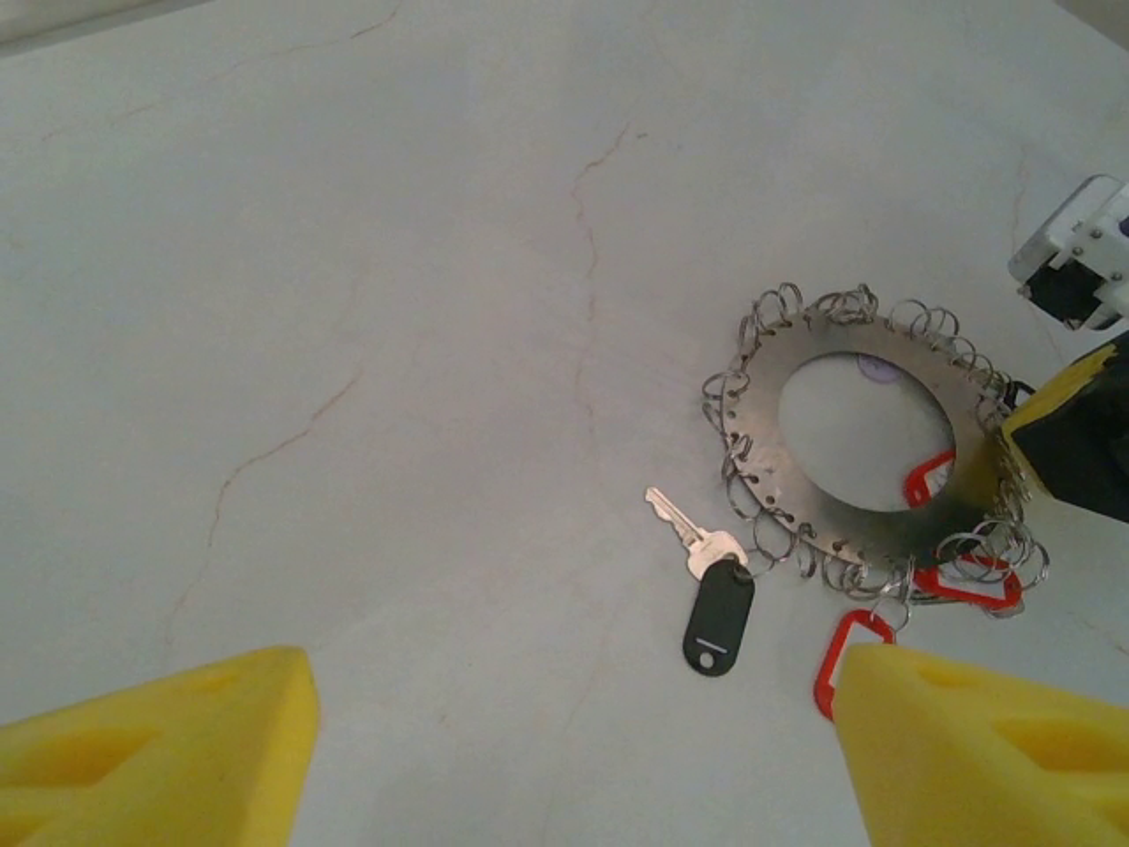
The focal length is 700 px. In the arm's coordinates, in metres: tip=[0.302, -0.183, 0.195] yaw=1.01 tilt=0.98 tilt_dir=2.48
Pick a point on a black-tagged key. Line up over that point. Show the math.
Black-tagged key: at (715, 609)
Where the gripper would land: (508, 768)
Offset right in the picture ≈ 0.081 m
Offset up in the picture ≈ 0.058 m
Picture right, in the arm's axes = (cos(yaw), sin(yaw)) = (cos(1.01), sin(1.01)) = (0.532, 0.847)
Picture up, in the arm's axes = (-sin(yaw), cos(yaw)) = (-0.847, 0.532)
Move = offset right · picture right + offset up · picture up = 0.081 · (0.532, 0.847) + 0.058 · (-0.847, 0.532) = (-0.006, 0.099) m
Target = tip + move = (0.302, -0.183) + (-0.006, 0.099) = (0.296, -0.084) m
Length of the move = √((-0.006)² + 0.099²) = 0.099 m
Lined up before moving (within 0.02 m)? 0.099 ≥ 0.02, so no
